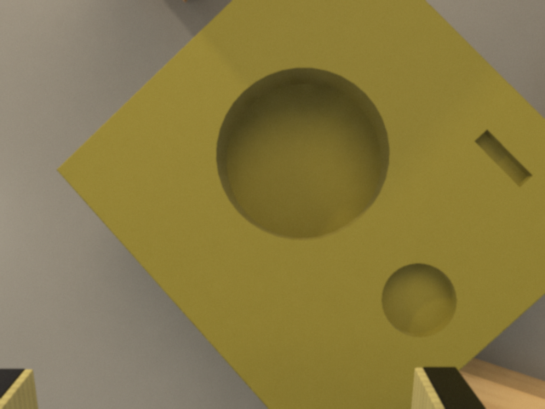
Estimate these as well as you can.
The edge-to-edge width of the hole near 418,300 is 1 in.
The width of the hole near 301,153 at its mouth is 2 in.
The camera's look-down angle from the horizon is 85 degrees.
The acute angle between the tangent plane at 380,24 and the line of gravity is 90 degrees.
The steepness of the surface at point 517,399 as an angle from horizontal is 0 degrees.
